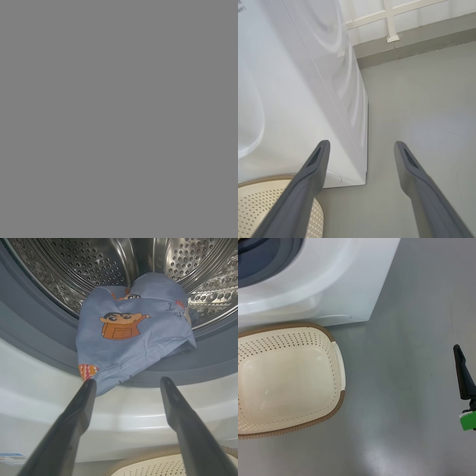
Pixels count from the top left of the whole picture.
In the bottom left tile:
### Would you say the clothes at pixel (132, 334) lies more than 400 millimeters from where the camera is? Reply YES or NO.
NO.

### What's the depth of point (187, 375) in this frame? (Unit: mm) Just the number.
168

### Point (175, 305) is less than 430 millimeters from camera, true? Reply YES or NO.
YES.

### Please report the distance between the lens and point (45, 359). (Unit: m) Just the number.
0.150

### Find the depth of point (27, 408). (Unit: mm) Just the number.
183

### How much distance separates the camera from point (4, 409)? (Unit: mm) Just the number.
173

